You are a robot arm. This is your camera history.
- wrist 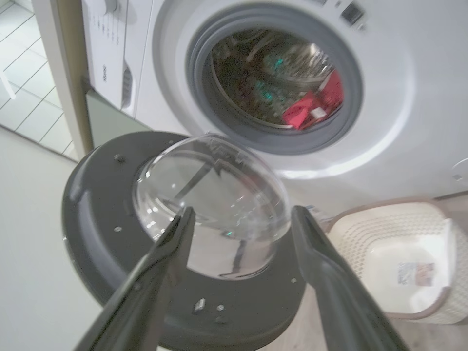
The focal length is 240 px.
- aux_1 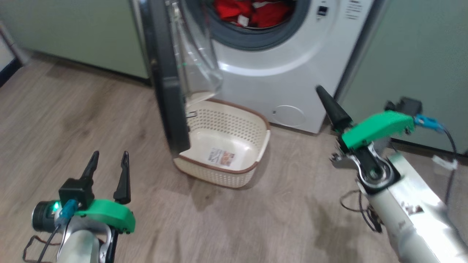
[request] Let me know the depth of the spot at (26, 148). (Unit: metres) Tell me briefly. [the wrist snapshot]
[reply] 0.975m or so.
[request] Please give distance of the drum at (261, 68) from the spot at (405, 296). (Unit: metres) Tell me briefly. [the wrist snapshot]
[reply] It comes to 0.630m.
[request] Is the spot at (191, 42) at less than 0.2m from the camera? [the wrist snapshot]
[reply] No
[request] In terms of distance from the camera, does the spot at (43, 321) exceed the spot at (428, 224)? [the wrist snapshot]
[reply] Yes
